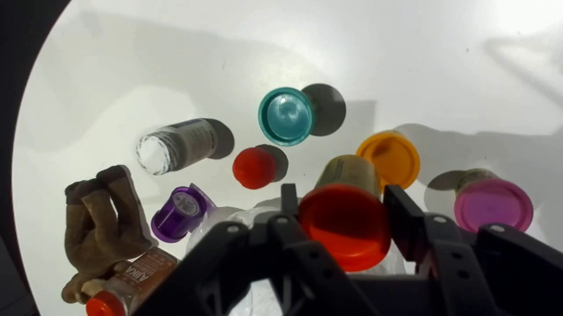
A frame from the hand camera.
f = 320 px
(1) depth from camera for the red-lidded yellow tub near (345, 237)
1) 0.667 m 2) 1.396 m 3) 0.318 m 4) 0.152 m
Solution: 4) 0.152 m
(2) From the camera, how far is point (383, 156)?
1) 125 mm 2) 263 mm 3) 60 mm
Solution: 2) 263 mm
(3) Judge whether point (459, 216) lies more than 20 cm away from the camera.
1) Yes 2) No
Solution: 1) Yes
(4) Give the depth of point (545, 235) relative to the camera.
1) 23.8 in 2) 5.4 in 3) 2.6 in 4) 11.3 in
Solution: 4) 11.3 in
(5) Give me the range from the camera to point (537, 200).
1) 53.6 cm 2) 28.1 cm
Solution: 2) 28.1 cm
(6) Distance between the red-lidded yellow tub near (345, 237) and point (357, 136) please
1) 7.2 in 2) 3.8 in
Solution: 1) 7.2 in
